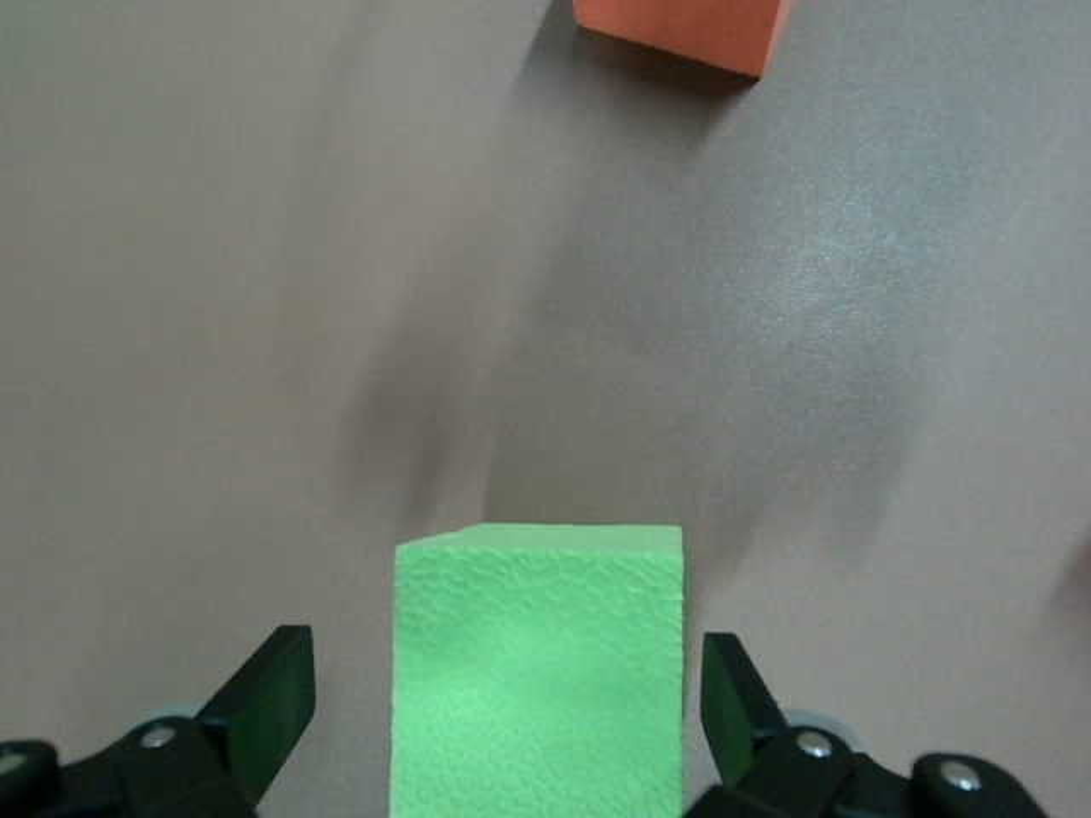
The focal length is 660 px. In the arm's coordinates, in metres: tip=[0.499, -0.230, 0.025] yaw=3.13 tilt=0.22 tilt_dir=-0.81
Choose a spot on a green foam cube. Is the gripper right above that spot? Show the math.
Green foam cube: pixel (541, 665)
Going straight down, the gripper lands at: (509, 666)
Gap right in the picture ≈ 0.014 m
Gap up in the picture ≈ 0.009 m
Picture right, in the arm's axes = (cos(yaw), sin(yaw)) = (cos(3.13), sin(3.13)) = (-1.000, 0.012)
Picture up, in the arm's axes = (-sin(yaw), cos(yaw)) = (-0.012, -1.000)
Move = gap right * picture right + gap up * picture up = 0.014 * (-1.000, 0.012) + 0.009 * (-0.012, -1.000) = (-0.014, -0.009) m
Target = tip + move = (0.499, -0.230) + (-0.014, -0.009) = (0.485, -0.239) m
Length of the move = sqrt((-0.014)^2 + (-0.009)^2) = 0.017 m
Lined up (within 0.02 m)? 0.017 < 0.02, so yes
